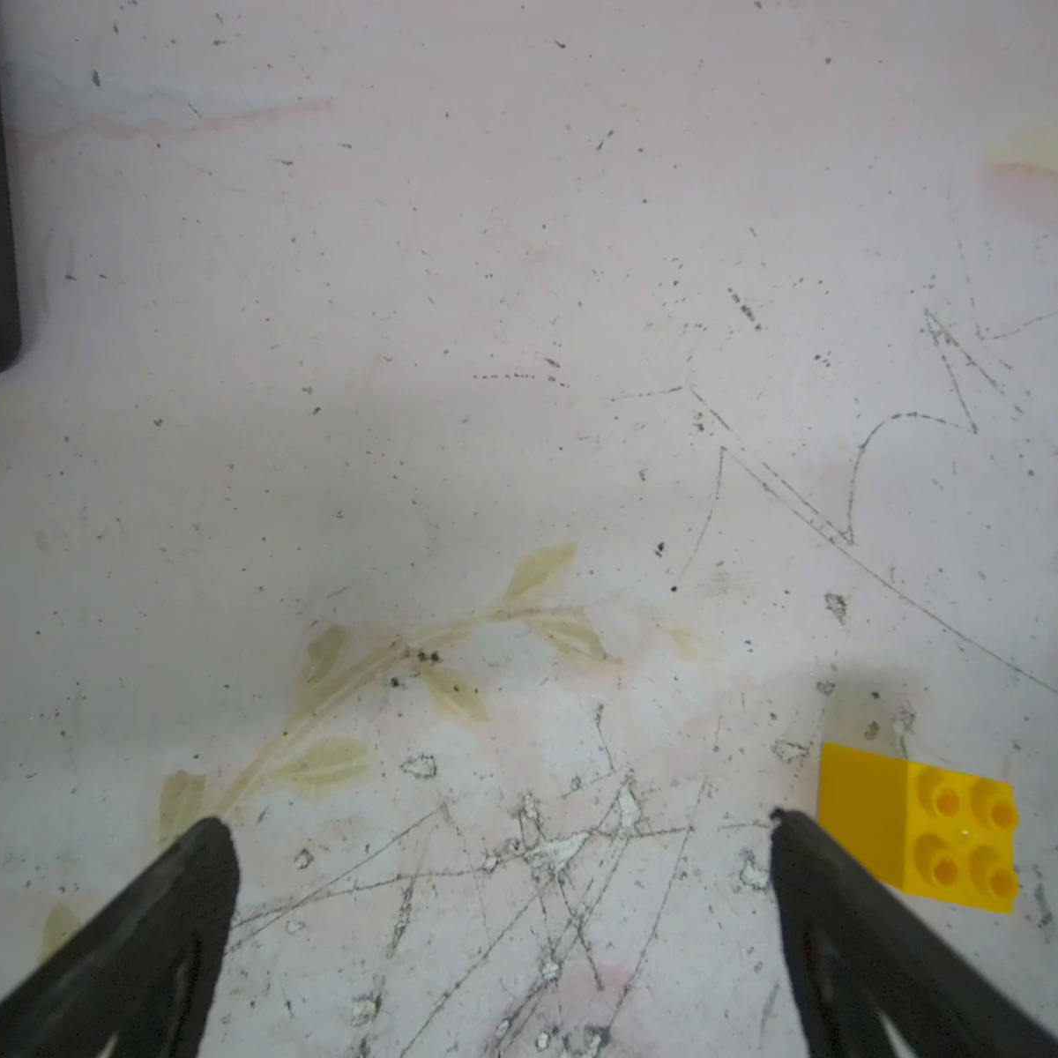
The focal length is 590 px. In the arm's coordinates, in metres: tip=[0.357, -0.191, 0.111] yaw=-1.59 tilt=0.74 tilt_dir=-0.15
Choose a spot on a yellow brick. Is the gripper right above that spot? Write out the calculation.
Yellow brick: at (922, 821)
Going straight down, the gripper lands at: (469, 771)
Offset right in the image ~ 0.119 m
Offset up in the image ~ -0.010 m
Image right, in the arm's axes = (cos(yaw), sin(yaw)) = (cos(-1.59), sin(-1.59)) = (-0.019, -1.000)
Image up, in the arm's axes = (-sin(yaw), cos(yaw)) = (1.000, -0.019)
Move = offset right * image right + offset up * image up = 0.119 * (-0.019, -1.000) + (-0.010) * (1.000, -0.019) = (-0.012, -0.119) m
Target = tip + move = (0.357, -0.191) + (-0.012, -0.119) = (0.345, -0.310) m
Distance to move = sqrt((-0.012)**2 + (-0.119)**2) = 0.120 m
Lined up (within 0.02 m)? 0.120 >= 0.02, so no
